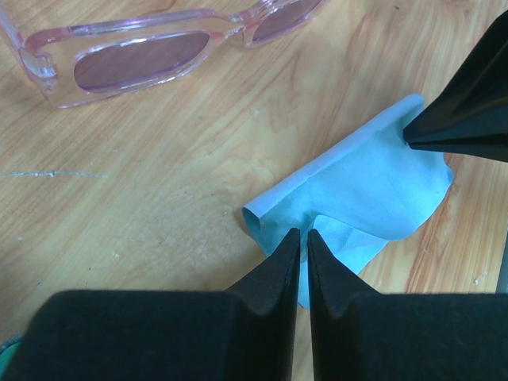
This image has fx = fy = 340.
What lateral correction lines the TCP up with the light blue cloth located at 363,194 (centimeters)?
3.2 to the right
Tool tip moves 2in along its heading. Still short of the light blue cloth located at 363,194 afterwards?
no
